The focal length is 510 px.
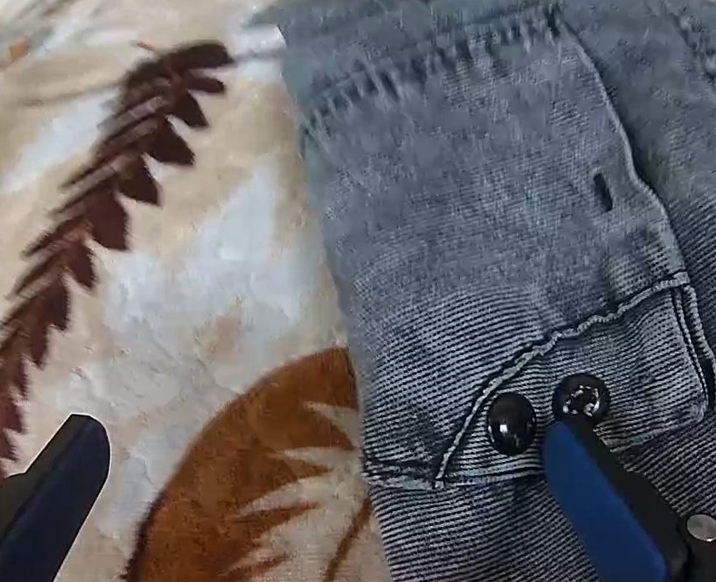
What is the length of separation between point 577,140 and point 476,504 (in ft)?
0.305

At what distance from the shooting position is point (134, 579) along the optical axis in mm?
127

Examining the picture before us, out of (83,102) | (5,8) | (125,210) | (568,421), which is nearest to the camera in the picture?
(568,421)

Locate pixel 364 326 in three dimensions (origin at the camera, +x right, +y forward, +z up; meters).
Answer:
(0.002, 0.122, -0.008)

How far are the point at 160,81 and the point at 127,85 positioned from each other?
0.058 ft

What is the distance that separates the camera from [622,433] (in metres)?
0.105

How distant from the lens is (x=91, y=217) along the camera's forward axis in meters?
0.177

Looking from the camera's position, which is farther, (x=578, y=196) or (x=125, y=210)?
(x=125, y=210)

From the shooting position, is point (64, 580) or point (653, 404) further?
point (64, 580)

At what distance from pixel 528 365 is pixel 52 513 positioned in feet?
0.339

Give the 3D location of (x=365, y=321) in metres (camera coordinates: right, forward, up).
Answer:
(0.002, 0.122, -0.007)

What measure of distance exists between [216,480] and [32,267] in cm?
11.1

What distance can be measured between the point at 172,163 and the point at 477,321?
0.442ft

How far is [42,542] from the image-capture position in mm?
70

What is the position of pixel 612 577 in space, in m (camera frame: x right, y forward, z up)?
(0.046, 0.072, -0.050)

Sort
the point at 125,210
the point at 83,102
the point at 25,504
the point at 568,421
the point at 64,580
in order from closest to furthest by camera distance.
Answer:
the point at 25,504
the point at 568,421
the point at 64,580
the point at 125,210
the point at 83,102

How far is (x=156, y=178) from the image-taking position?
0.600 ft

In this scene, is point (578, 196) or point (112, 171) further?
point (112, 171)

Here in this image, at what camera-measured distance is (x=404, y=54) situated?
5.44 inches

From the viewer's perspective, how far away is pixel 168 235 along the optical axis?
0.172 m

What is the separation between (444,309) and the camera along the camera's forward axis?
0.384 ft

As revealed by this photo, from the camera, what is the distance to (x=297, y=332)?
0.509 feet
